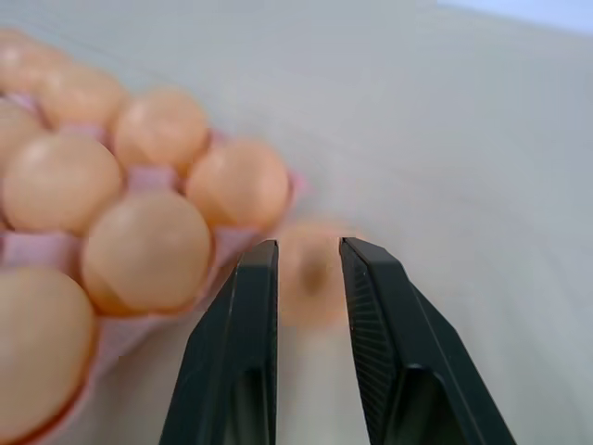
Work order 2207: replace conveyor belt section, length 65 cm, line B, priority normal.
**camera to the point at column 126, row 276 distance pls
[centimeters] Leave out the unit.**
10.2

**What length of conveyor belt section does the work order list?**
The work order lists a length of 65 cm.

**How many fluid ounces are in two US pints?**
Two US pints contain 32 US fluid ounces.

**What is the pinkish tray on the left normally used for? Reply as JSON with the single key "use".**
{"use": "holding and protecting eggs"}

**How far away from the viewer does the loose egg at column 311, row 268 sit in centimeters? Leave out the unit.**
12.4

**Estimate the distance that separates the point at column 116, row 117 and the loose egg at column 311, row 268. [centimeters] Leave out the unit.**
10.6

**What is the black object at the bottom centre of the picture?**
A two-fingered gripper

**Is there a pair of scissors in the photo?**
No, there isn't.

